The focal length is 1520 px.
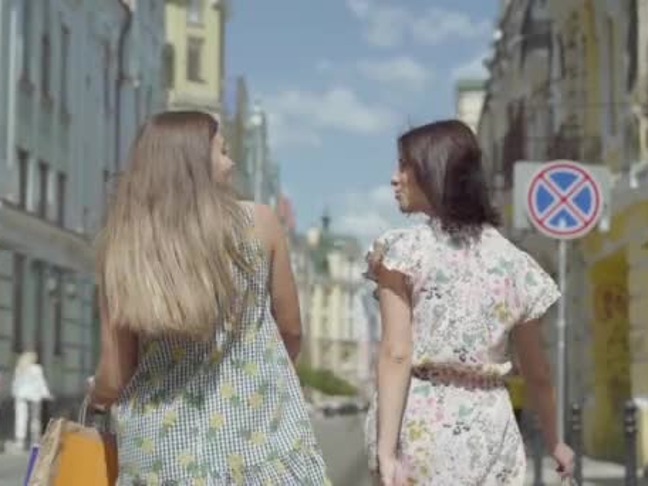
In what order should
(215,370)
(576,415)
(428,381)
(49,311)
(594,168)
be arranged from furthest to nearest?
(49,311), (594,168), (576,415), (428,381), (215,370)

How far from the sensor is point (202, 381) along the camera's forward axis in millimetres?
3656

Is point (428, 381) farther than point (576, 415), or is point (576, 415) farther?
point (576, 415)

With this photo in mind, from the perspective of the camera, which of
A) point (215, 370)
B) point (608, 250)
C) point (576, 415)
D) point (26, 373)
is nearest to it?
point (215, 370)

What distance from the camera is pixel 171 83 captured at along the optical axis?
194 feet

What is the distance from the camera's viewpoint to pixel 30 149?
3399 cm

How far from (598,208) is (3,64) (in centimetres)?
2019

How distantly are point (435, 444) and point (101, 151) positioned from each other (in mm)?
39724

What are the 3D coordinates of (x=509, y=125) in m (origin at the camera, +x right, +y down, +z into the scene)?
(4.90, -3.10, 40.30)

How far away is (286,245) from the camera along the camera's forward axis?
12.5 feet

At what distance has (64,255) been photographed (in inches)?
1482

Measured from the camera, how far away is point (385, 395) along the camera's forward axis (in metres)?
4.22

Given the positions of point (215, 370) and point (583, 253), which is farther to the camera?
point (583, 253)

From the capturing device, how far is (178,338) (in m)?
3.65

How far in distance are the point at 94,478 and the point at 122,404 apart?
193 millimetres

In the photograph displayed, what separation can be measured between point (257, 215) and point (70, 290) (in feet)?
112

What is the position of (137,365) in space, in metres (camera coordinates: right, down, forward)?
(-0.46, 0.30, 3.73)

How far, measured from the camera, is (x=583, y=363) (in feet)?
84.1

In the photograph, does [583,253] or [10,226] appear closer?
[583,253]

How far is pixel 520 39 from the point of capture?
1445 inches

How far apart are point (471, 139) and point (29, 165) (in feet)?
100

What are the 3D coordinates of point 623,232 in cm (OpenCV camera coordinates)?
(425, -15, 2173)

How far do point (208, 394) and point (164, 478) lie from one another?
0.74 ft
